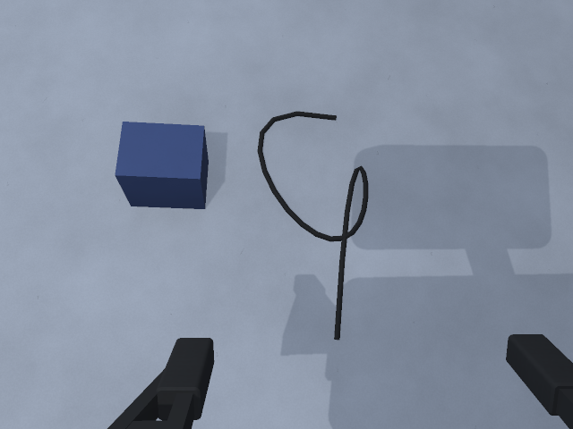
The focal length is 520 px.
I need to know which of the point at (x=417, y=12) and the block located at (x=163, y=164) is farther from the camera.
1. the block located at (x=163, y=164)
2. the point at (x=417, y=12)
2. the point at (x=417, y=12)

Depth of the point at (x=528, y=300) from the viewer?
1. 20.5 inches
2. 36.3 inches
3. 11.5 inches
3. 11.5 inches

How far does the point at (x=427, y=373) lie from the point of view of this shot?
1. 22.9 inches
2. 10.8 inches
2. 10.8 inches

